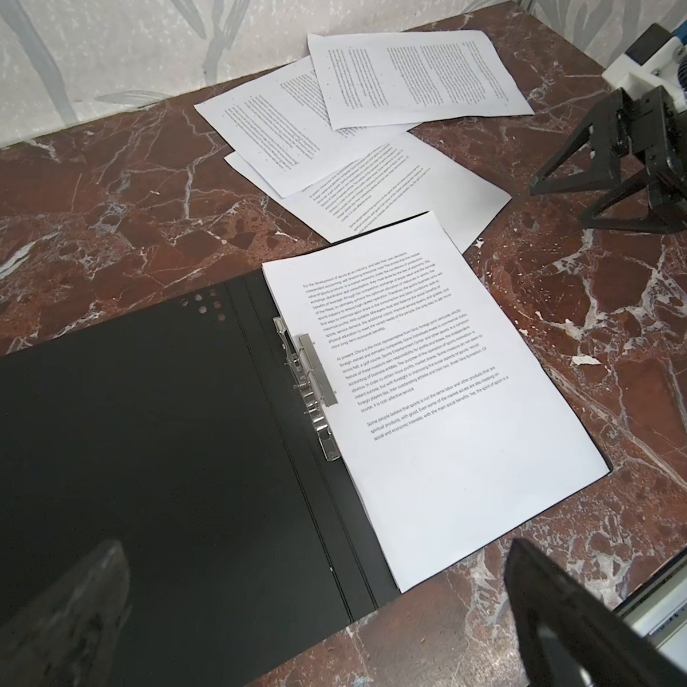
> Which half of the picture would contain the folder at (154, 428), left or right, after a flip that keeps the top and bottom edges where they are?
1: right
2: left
1
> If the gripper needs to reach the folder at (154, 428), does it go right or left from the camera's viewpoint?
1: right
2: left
2
